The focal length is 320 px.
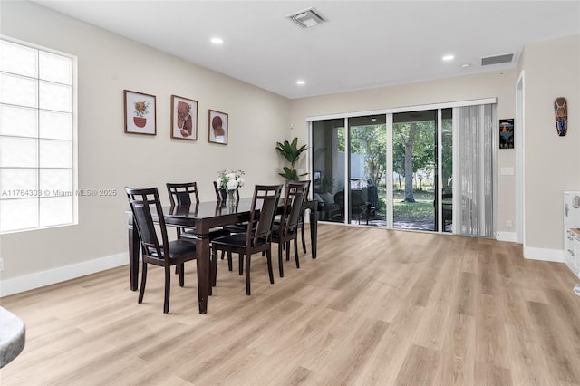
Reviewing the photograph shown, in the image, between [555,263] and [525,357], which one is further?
[555,263]

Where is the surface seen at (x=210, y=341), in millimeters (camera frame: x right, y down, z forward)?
(-527, 985, 2129)

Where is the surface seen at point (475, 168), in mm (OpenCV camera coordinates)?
(3133, -406, 5414)

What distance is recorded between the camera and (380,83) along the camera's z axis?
6.00 m

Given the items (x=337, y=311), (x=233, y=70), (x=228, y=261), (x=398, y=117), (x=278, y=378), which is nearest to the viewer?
(x=278, y=378)

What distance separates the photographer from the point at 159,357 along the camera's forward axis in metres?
1.94

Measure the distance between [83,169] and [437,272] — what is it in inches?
161

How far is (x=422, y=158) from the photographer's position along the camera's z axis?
589 cm

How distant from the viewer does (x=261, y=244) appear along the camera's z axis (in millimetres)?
3148

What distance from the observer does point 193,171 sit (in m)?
4.85

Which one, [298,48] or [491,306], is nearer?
[491,306]

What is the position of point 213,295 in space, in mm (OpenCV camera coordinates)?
(-695, 934, 2908)

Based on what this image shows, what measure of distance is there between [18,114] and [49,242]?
129 cm

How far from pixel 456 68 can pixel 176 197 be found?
468cm

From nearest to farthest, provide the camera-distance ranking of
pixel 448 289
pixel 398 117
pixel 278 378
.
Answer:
pixel 278 378 < pixel 448 289 < pixel 398 117

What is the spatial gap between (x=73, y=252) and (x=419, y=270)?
12.5 feet

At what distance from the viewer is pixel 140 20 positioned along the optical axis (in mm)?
3465

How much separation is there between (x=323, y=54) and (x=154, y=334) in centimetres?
397

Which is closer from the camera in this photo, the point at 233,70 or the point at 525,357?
the point at 525,357

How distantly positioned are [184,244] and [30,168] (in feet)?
6.03

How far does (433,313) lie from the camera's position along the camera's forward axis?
100.0 inches

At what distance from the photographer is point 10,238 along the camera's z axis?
116 inches

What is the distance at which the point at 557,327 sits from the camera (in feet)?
7.54
